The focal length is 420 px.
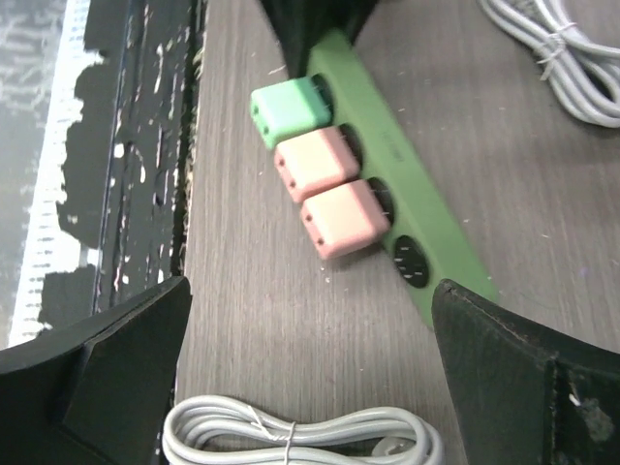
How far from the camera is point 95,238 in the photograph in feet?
1.11

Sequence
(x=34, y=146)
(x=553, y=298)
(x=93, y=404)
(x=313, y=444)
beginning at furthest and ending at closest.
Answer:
(x=34, y=146) > (x=553, y=298) > (x=313, y=444) > (x=93, y=404)

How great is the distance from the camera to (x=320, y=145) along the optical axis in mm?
287

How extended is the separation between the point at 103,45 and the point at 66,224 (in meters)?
0.17

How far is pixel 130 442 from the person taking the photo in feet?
0.34

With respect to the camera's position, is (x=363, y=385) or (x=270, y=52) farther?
(x=270, y=52)

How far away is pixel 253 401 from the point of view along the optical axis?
0.29 m

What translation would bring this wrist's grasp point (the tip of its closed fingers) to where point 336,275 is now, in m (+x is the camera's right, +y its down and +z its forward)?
(0.021, 0.012, 0.158)

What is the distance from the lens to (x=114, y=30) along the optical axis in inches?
15.56

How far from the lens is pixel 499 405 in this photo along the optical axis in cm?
9.4

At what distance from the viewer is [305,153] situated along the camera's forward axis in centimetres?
28.3

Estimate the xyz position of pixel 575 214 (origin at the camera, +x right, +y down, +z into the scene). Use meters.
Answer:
(0.192, -0.013, 0.297)

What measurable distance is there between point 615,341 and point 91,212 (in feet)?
1.31

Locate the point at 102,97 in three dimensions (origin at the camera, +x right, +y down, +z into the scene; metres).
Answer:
(-0.185, -0.121, 0.375)

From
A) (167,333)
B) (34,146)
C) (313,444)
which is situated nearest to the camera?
(167,333)

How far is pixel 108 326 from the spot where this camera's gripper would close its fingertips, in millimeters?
69

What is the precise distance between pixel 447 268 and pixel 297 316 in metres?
0.11

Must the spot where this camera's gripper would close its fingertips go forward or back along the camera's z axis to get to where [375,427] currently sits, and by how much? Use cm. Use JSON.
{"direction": "forward", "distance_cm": 10.4}

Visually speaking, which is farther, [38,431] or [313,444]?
[313,444]

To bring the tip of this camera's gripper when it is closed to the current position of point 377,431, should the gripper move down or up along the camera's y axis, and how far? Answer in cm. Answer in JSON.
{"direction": "down", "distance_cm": 10.2}

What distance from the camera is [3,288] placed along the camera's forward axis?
1.098 feet

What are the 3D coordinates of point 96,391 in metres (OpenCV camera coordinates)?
(-0.045, 0.034, 0.088)

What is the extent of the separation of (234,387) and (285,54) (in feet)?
0.80

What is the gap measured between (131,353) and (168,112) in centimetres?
30.4

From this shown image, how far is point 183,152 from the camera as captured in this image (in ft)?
1.17

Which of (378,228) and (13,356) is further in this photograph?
(378,228)

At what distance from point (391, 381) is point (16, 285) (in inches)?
11.82
